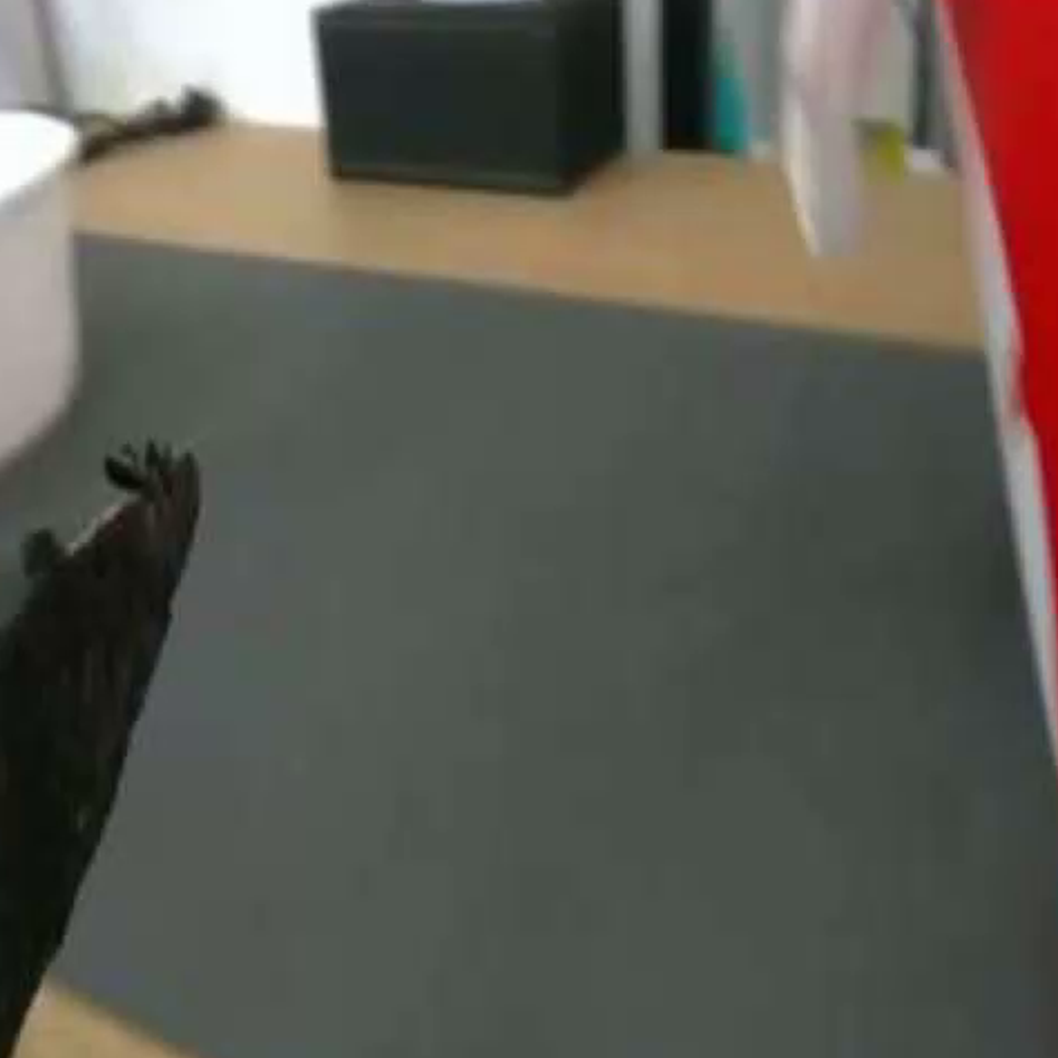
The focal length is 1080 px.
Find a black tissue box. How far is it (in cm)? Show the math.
Location: (469, 94)
Endpoints: (322, 88), (623, 88)
Apparent size = 623 - 322 = 301 px
Physical size ≈ 22.6 cm
Depth = focal length × physical size / apparent size = 1080 × 22.6 / 301 = 81.1 cm
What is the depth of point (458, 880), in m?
0.297
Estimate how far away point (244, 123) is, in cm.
100.5
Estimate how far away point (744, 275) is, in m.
0.615
